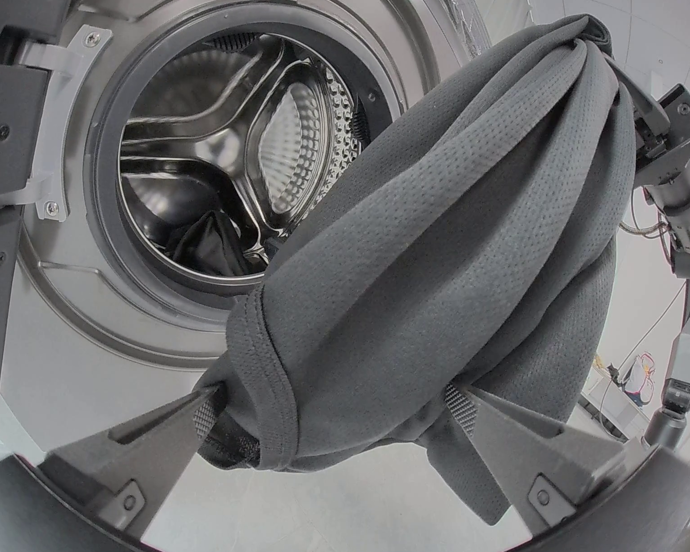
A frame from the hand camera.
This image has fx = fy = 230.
Input: How much distance lies between point (233, 154) and point (308, 124), point to point? Answer in centimetres. Leave out the unit.
Output: 17.8
Input: the drum at pixel (195, 132) or point (221, 207) nearer to camera
Output: drum at pixel (195, 132)
Input: By how much does the camera's distance to point (312, 166) exceed its distance to point (233, 154)? Answer in centimetres. Leave out the unit.
Output: 13.2
Input: quick q: point (175, 75) under 10 cm from the cam?
Output: no
Input: Would you say point (154, 290) or point (308, 124) is farther from the camera?
Output: point (308, 124)
Input: how far away is point (370, 66) from the camera in this shot
Answer in centimetres. Leave out the unit.
Output: 16.7
Input: Work out how far point (312, 166) is from the drum at pixel (195, 132). Answer in centimetres. Leave out the unit.
Output: 26.5
